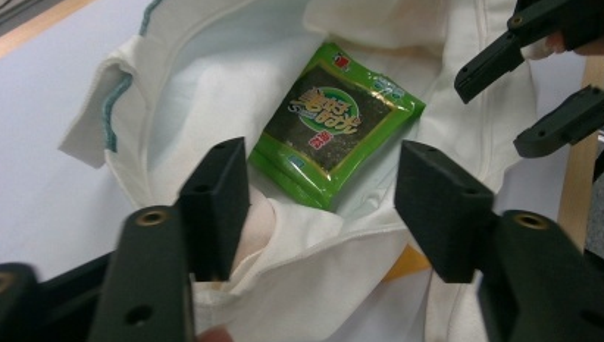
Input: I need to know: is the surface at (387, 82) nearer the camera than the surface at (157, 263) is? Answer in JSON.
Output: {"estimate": false}
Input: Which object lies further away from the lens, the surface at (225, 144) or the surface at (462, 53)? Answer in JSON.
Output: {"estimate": "surface at (462, 53)"}
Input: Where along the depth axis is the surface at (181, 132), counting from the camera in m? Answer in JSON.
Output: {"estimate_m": 0.177}
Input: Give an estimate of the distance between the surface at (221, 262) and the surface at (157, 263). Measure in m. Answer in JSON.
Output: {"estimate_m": 0.022}
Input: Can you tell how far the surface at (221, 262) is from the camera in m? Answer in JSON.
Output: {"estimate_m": 0.082}
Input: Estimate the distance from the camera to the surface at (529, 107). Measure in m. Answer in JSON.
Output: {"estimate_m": 0.210}
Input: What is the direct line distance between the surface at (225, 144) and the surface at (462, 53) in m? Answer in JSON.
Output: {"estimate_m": 0.227}
